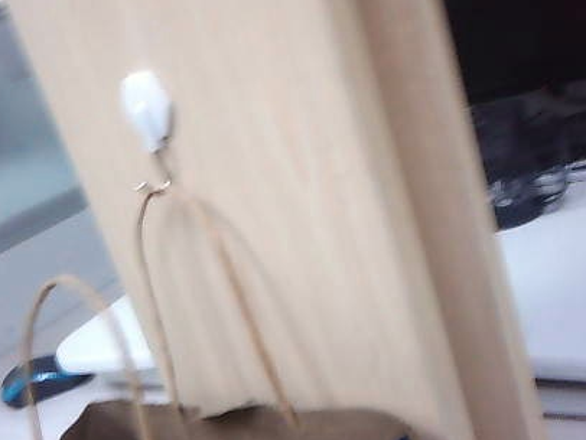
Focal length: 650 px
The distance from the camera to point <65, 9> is twelve inches.
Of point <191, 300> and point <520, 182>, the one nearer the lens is point <191, 300>.
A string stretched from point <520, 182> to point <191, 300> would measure fourteen inches.
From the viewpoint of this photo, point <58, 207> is thirty-seven inches away.
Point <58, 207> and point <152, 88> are twenty-eight inches apart.
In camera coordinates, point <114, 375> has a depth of twenty-five inches.
